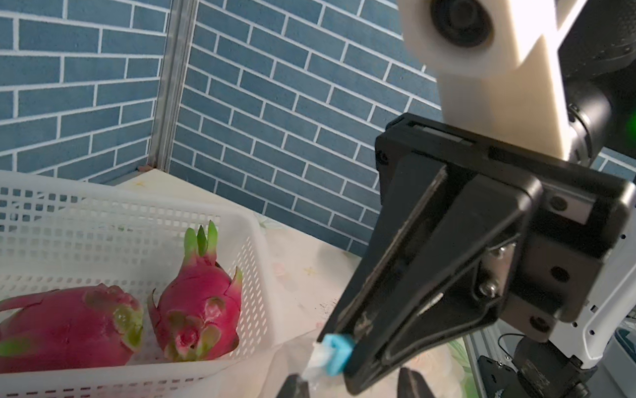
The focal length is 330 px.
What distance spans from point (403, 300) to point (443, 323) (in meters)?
0.033

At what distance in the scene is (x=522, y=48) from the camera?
0.073 m

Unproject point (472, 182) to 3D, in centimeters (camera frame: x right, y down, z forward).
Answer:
(5.5, -0.5, 11.2)

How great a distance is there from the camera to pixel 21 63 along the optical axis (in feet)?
1.453

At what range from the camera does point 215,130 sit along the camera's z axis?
0.747 metres

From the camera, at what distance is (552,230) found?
0.112 metres

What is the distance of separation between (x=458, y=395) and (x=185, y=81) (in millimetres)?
735

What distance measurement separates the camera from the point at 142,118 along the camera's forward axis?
69.7 cm

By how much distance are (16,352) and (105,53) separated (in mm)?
430

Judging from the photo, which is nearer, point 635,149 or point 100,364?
point 635,149

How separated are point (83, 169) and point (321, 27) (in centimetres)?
47.3

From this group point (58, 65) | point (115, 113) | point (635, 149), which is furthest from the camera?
point (115, 113)

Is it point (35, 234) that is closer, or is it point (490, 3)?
point (490, 3)

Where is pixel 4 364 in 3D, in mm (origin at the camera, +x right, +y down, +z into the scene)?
(-230, 113, 277)

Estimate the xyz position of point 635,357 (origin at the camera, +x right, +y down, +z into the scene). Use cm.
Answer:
(58.0, 26.9, 55.5)

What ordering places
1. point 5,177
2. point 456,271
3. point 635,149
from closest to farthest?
point 456,271 → point 635,149 → point 5,177

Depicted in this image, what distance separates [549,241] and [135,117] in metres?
0.726

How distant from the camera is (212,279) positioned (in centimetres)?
38.6

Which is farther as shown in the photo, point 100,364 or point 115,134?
point 115,134

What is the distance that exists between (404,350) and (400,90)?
584 mm

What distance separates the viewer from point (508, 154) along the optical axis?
0.120m

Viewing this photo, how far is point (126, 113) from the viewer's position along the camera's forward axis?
64.9 centimetres

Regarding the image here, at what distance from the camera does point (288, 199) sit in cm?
76.5
